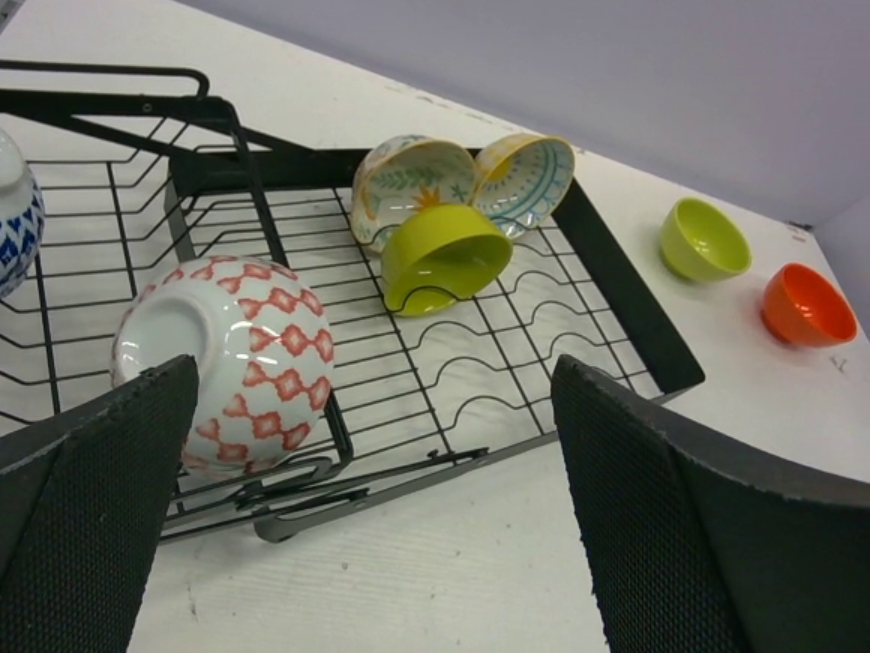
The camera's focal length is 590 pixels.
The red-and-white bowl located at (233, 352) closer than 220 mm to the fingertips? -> Yes
